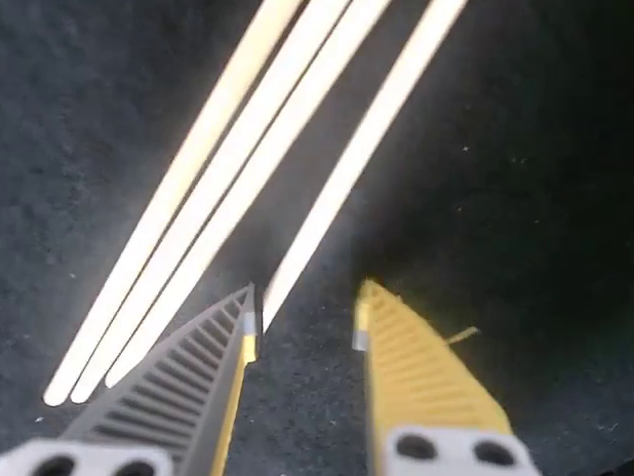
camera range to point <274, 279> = 0.130 m.
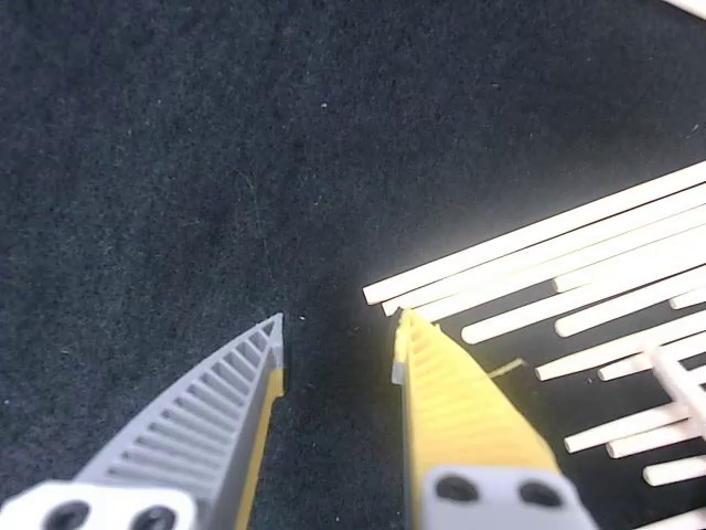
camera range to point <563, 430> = 0.155 m.
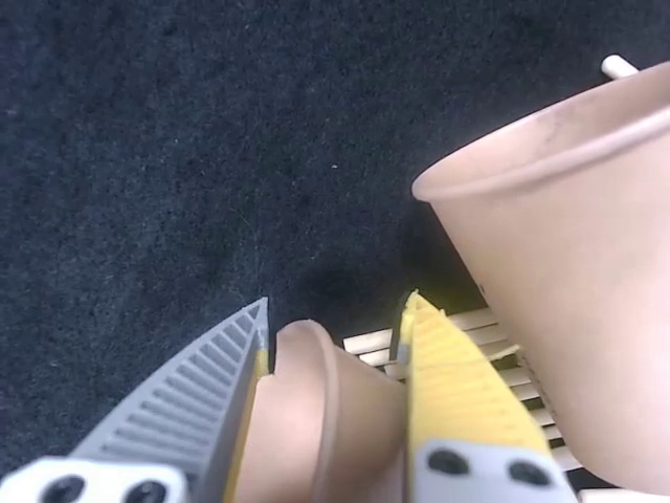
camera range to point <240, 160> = 0.139 m.
